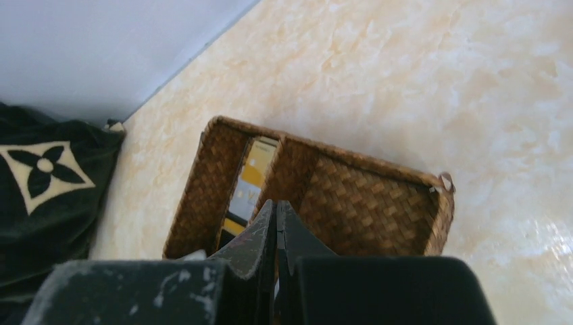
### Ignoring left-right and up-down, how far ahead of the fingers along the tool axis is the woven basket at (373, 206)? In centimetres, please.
8.0 centimetres from the fingertips.

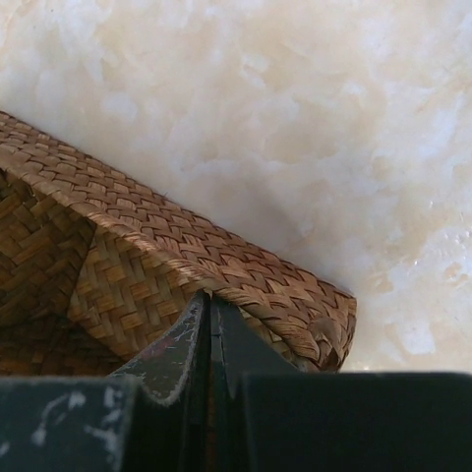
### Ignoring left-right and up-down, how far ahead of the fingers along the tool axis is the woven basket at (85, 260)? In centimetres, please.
7.1 centimetres from the fingertips.

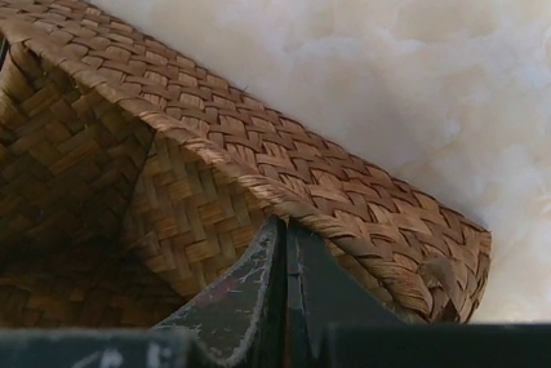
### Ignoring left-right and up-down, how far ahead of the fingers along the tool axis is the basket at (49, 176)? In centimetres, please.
5.2 centimetres from the fingertips.

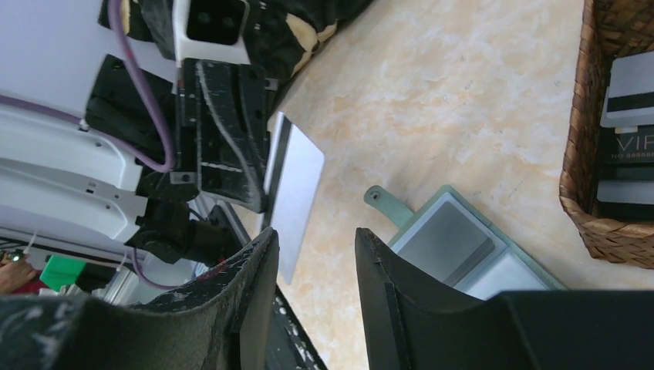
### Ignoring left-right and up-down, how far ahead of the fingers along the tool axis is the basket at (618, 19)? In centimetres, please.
13.9 centimetres from the fingertips.

